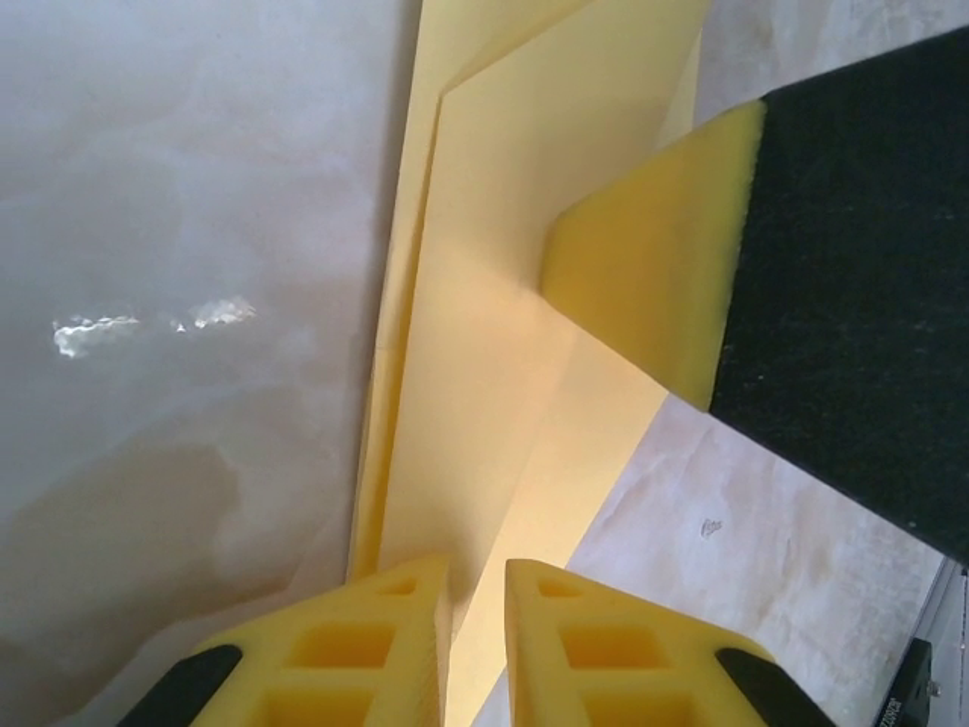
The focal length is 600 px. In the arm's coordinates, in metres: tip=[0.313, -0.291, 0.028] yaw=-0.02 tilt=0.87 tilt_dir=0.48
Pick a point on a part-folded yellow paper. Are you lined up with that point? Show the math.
Part-folded yellow paper: at (506, 420)
Where the gripper would land if lowered straight down: (427, 563)
Gap right in the picture ≈ 0.020 m
Gap up in the picture ≈ 0.022 m
Picture right, in the arm's axes = (cos(yaw), sin(yaw)) = (cos(-0.02), sin(-0.02)) = (1.000, -0.020)
Picture up, in the arm's axes = (-sin(yaw), cos(yaw)) = (0.020, 1.000)
Move = gap right × picture right + gap up × picture up = 0.020 × (1.000, -0.020) + 0.022 × (0.020, 1.000) = (0.020, 0.022) m
New position = tip + move = (0.313, -0.291) + (0.020, 0.022) = (0.333, -0.269) m
Distance to move = √(0.020² + 0.022²) = 0.030 m
Lined up (within 0.02 m)? 0.030 ≥ 0.02, so no
